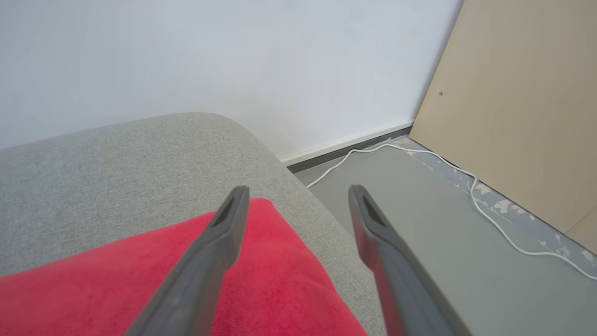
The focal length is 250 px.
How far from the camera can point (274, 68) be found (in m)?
0.547

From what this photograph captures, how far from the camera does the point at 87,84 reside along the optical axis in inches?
15.32

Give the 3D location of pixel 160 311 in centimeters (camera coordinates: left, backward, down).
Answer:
(3.3, -6.0, 3.4)

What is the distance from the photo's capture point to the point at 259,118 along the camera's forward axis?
0.607 metres

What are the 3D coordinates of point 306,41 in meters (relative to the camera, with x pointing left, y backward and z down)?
(-0.018, -0.548, -0.279)

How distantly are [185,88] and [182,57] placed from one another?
57 millimetres

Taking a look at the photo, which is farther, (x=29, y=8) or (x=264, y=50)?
(x=264, y=50)

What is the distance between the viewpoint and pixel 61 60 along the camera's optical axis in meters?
0.353

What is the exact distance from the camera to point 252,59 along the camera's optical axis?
50.7 centimetres

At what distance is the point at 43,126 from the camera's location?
386 millimetres

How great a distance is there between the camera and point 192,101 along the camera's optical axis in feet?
1.627

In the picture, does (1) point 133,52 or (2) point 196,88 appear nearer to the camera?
(1) point 133,52

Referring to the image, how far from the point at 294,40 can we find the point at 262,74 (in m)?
0.099

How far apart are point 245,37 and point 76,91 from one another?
289 mm

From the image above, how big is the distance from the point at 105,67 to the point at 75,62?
0.122 feet

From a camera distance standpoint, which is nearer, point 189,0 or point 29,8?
point 29,8

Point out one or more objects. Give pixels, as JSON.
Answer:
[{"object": "floor", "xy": [440, 269]}]

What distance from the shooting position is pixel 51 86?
0.366 meters
